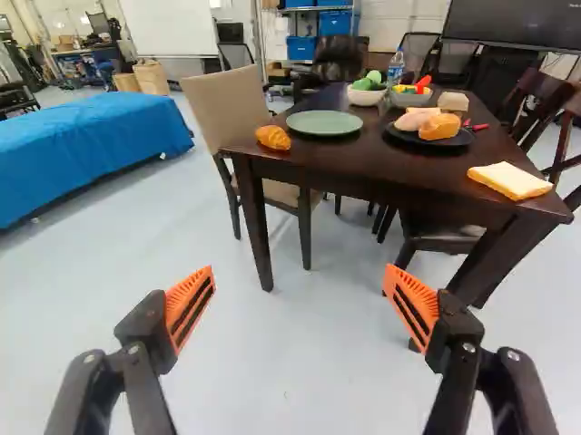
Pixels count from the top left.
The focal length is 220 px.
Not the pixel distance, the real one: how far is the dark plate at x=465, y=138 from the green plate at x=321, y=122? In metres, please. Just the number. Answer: 0.436
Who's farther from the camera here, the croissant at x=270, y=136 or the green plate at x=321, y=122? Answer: green plate
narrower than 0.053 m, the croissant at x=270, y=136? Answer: No.
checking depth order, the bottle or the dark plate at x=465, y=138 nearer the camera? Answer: dark plate
